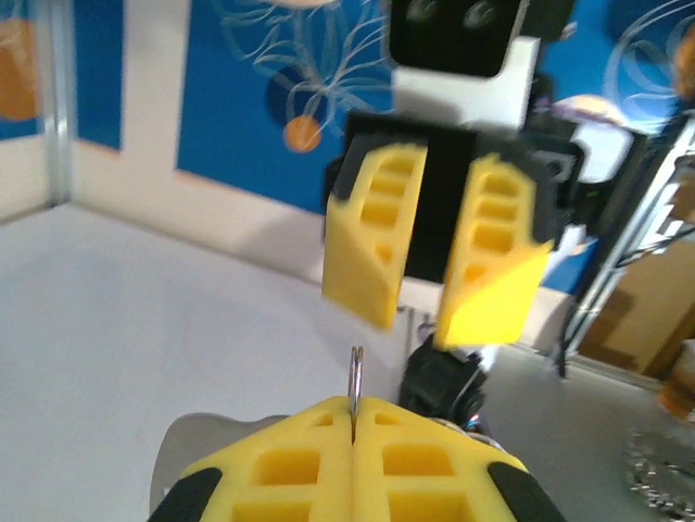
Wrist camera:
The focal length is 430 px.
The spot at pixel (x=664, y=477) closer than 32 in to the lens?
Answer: yes
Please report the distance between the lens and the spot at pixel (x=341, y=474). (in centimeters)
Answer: 6.2
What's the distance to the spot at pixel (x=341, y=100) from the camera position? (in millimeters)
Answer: 704
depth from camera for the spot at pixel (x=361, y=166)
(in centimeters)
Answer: 13.8
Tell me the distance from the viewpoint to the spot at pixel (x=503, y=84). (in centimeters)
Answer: 20.8
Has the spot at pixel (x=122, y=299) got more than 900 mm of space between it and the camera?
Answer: no
